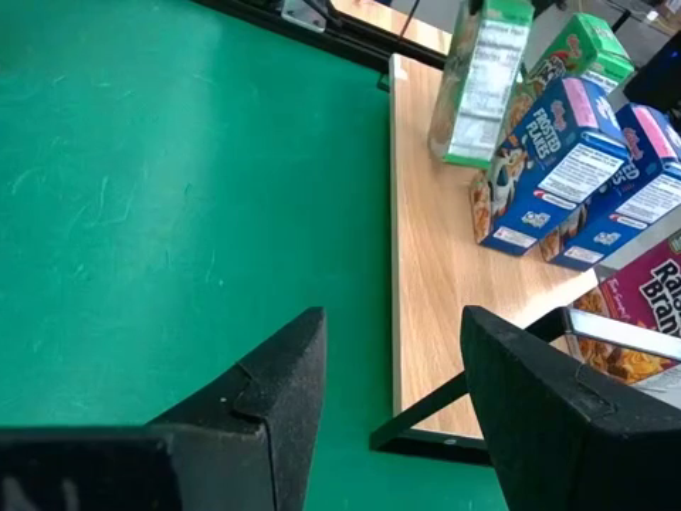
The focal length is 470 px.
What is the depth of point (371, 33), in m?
0.568
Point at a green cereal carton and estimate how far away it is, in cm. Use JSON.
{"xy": [494, 23], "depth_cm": 31.7}
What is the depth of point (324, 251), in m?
0.369
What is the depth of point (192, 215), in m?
0.342
